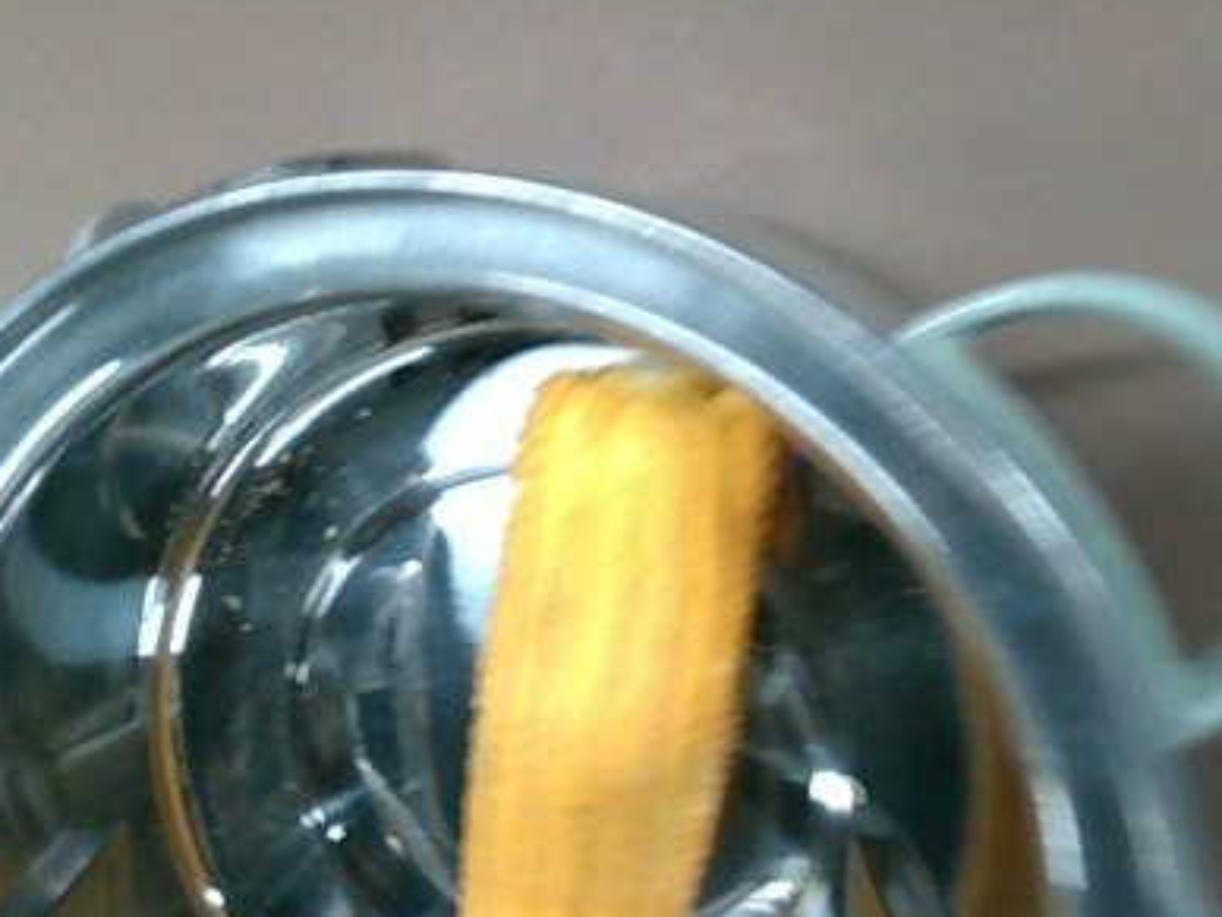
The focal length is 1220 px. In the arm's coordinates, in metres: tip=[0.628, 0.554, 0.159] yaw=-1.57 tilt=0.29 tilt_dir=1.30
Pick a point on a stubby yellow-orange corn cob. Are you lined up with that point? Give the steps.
Stubby yellow-orange corn cob: pixel (606, 732)
Spot straight below the gripper: (605, 740)
Error right in the picture ~ 0.000 m
Error up in the picture ~ 0.001 m
Picture right, in the arm's axes = (cos(yaw), sin(yaw)) = (cos(-1.57), sin(-1.57)) = (0.001, -1.000)
Picture up, in the arm's axes = (-sin(yaw), cos(yaw)) = (1.000, 0.001)
Move = error right * picture right + error up * picture up = 0.000 * (0.001, -1.000) + 0.001 * (1.000, 0.001) = (0.001, 0.000) m
Goal = tip + move = (0.628, 0.554) + (0.001, 0.000) = (0.629, 0.554) m
Length of the move = sqrt(0.001**2 + 0.000**2) = 0.001 m
Lined up (within 0.02 m)? 0.001 < 0.02, so yes
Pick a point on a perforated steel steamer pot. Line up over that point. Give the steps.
Perforated steel steamer pot: pixel (155, 571)
Spot straight below the gripper: (605, 740)
Error right in the picture ~ -0.115 m
Error up in the picture ~ 0.021 m
Picture right, in the arm's axes = (cos(yaw), sin(yaw)) = (cos(-1.57), sin(-1.57)) = (0.001, -1.000)
Picture up, in the arm's axes = (-sin(yaw), cos(yaw)) = (1.000, 0.001)
Move = error right * picture right + error up * picture up = -0.115 * (0.001, -1.000) + 0.021 * (1.000, 0.001) = (0.021, 0.115) m
Goal = tip + move = (0.628, 0.554) + (0.021, 0.115) = (0.649, 0.669) m
Length of the move = sqrt(0.021**2 + 0.115**2) = 0.117 m
Already lined up (within 0.02 m)? 0.117 >= 0.02, so no
